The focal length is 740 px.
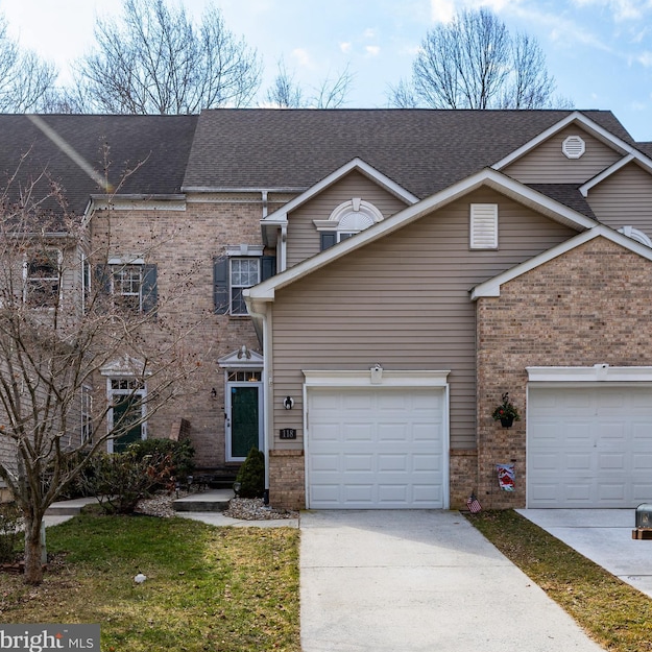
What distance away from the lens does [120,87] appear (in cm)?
2986

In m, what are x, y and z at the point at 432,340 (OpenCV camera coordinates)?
(1.79, 0.25, 12.41)

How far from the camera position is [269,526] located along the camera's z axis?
36.0 ft

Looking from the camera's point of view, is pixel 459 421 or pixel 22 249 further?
pixel 459 421

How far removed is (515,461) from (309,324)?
4057 millimetres

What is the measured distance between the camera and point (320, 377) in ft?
40.3

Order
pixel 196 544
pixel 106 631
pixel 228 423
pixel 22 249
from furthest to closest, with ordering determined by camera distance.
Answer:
pixel 228 423
pixel 196 544
pixel 22 249
pixel 106 631

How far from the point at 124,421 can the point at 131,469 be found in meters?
4.64

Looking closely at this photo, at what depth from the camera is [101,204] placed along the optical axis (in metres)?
16.2

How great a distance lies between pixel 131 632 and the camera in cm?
622

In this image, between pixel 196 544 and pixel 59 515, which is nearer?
pixel 196 544

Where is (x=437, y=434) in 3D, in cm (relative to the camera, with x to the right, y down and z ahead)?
(188, 182, 1237)

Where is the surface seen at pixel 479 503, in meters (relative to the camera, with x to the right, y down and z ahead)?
(2.50, 2.89, 12.00)

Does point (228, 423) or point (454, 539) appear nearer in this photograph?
point (454, 539)

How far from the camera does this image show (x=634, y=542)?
9622 millimetres

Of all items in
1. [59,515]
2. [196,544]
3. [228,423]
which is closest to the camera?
[196,544]

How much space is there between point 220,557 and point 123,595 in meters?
1.90

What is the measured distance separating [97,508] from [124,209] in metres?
7.77

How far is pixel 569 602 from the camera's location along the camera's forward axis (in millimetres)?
7203

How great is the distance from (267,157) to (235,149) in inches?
36.2

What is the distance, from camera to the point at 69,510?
12070 mm

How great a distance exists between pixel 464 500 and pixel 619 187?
852cm

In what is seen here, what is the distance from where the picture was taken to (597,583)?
775cm
